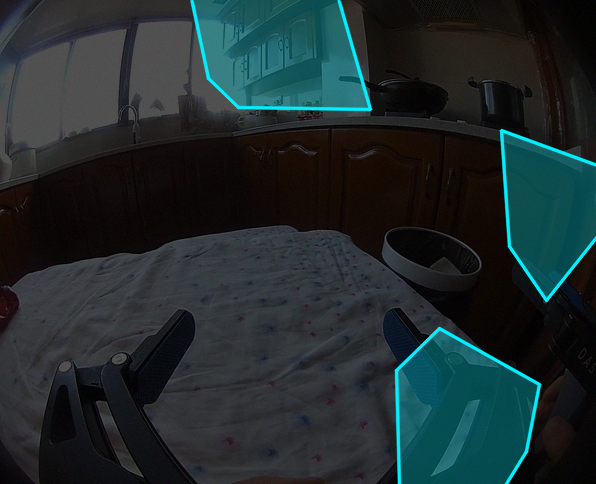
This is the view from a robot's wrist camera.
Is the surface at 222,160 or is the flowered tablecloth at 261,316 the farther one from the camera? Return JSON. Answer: {"estimate": "surface at 222,160"}
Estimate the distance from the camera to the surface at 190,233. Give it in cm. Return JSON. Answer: {"estimate_cm": 150.6}
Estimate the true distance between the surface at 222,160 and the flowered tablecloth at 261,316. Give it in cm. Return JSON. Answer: {"estimate_cm": 145.0}
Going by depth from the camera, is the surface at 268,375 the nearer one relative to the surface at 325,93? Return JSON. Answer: {"estimate": true}
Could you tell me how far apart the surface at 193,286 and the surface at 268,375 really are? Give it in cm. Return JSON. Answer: {"estimate_cm": 18.5}
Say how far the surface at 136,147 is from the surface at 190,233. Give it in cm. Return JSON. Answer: {"estimate_cm": 70.5}
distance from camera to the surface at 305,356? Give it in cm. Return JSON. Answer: {"estimate_cm": 20.2}
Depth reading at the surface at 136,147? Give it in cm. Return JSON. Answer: {"estimate_cm": 108.8}
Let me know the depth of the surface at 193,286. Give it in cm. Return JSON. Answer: {"estimate_cm": 31.2}
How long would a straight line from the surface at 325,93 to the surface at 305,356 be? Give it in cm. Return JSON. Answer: {"estimate_cm": 133.0}
